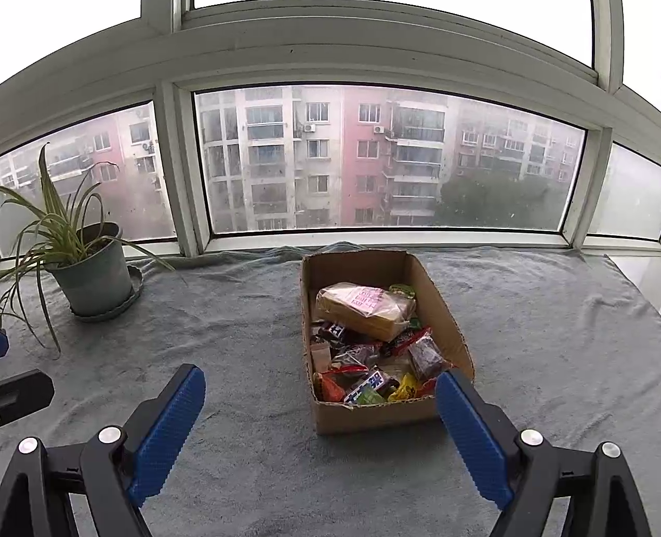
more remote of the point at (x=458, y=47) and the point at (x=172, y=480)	the point at (x=458, y=47)
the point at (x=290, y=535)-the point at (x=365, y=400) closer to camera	the point at (x=290, y=535)
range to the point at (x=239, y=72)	16 inches
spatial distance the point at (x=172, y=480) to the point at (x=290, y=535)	5 inches
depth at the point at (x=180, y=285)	20 inches
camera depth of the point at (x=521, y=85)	17 inches
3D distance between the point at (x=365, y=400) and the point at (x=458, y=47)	20 inches
